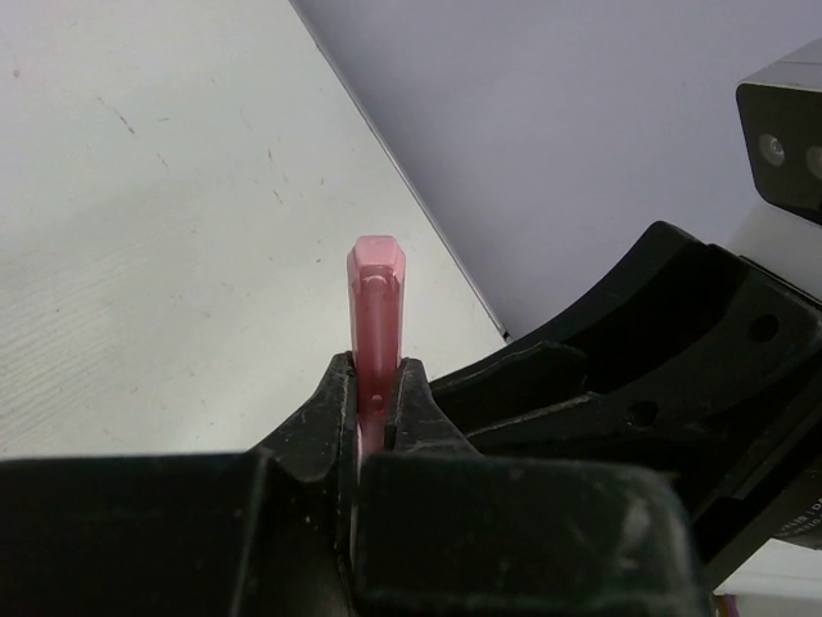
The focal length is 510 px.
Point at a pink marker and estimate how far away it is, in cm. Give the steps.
Position in the image: (375, 257)
Edges: (352, 347), (400, 347)
Apparent size = 400 - 352 = 48 px
Actual size ~ 1.2 cm
Depth = focal length * actual size / apparent size = 510 * 1.2 / 48 = 12.8 cm
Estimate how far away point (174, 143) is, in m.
0.41
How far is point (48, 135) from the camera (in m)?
0.34
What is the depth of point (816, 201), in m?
0.14
